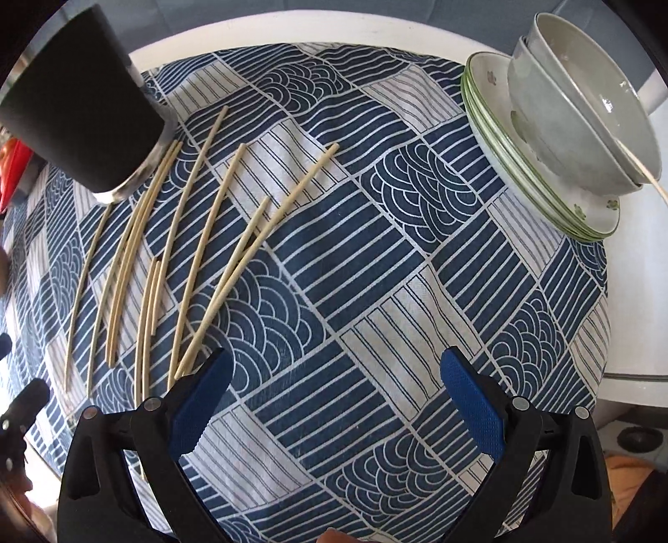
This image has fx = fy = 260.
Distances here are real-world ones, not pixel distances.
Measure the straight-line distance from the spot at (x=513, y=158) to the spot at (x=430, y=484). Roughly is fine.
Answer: 24 centimetres
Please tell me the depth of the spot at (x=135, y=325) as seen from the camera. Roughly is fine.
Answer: 15 centimetres
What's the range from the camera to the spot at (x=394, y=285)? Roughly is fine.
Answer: 16 centimetres
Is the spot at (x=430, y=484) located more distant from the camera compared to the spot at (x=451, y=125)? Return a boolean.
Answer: False
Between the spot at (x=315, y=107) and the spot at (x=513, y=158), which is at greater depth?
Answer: The spot at (x=315, y=107)
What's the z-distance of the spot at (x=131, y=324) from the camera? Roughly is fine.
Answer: 15 centimetres
